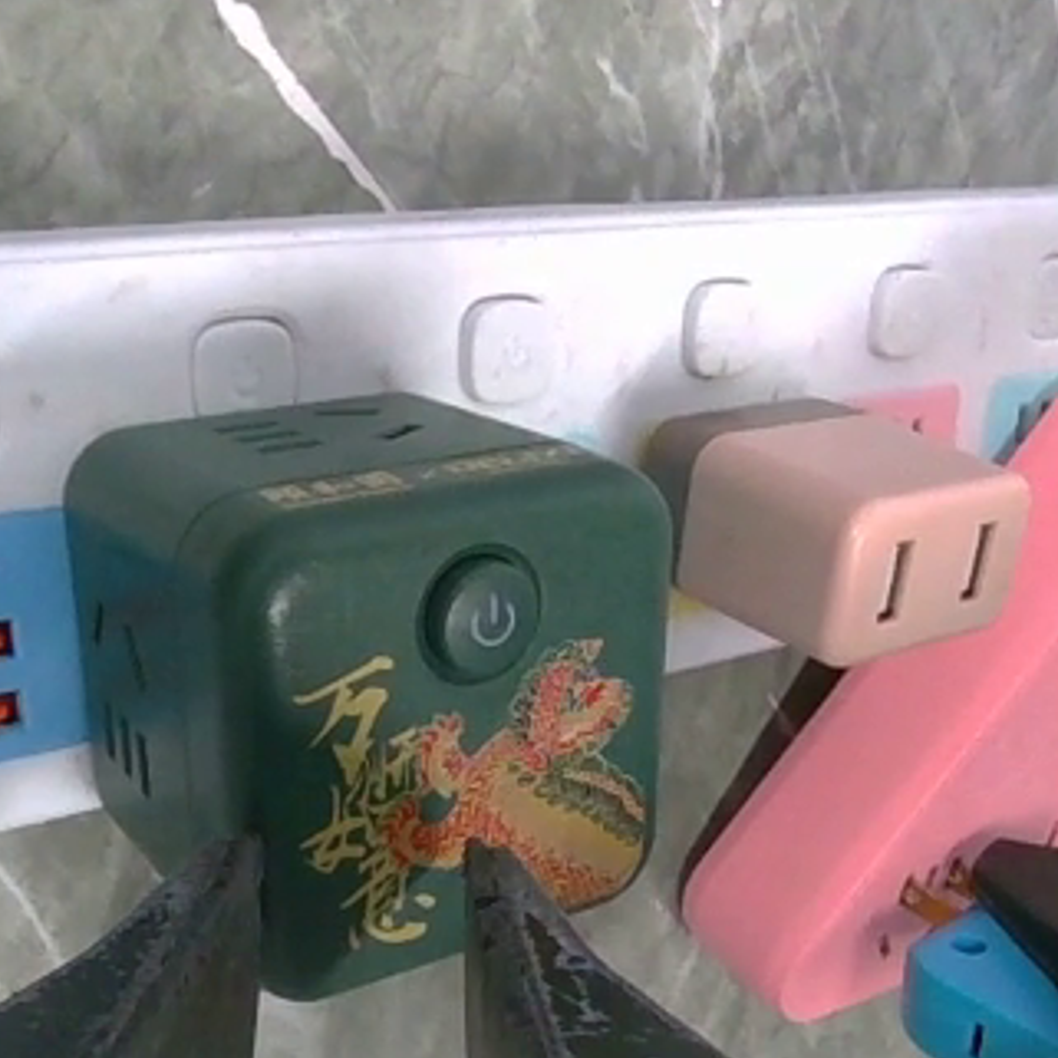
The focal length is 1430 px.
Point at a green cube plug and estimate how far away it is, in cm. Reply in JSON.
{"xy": [377, 693], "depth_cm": 14.7}
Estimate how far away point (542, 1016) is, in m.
0.095
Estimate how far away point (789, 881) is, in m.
0.265
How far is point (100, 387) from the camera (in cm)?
17.7
